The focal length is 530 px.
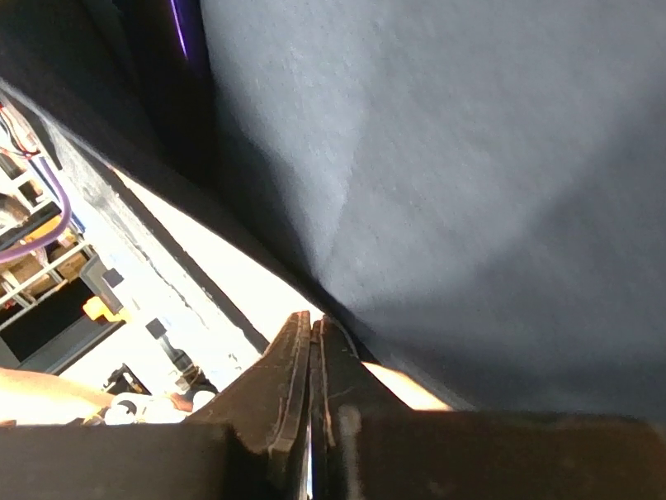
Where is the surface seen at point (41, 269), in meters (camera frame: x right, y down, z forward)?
(-2.308, 0.149, 4.094)

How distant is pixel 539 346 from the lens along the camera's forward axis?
7.9 cm

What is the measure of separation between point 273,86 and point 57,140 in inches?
12.48

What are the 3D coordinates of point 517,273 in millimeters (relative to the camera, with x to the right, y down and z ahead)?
(24, 3, 71)

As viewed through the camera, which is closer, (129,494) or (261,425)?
(129,494)

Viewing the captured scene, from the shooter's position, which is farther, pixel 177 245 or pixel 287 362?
pixel 177 245

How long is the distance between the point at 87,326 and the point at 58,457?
14.907ft

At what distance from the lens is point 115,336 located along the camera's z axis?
13.179 feet

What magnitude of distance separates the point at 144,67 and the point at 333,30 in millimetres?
60

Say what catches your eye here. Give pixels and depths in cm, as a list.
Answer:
- napkin (558, 151): 5.4 cm

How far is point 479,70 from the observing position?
0.06 m

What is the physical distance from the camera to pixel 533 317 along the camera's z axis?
0.07 metres

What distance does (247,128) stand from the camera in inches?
4.20

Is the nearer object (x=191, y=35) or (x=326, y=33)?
(x=326, y=33)

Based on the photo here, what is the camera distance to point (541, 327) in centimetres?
7.5

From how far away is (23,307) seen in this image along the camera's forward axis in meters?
4.15

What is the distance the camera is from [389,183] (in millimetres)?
81

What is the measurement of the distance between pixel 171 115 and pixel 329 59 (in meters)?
0.06
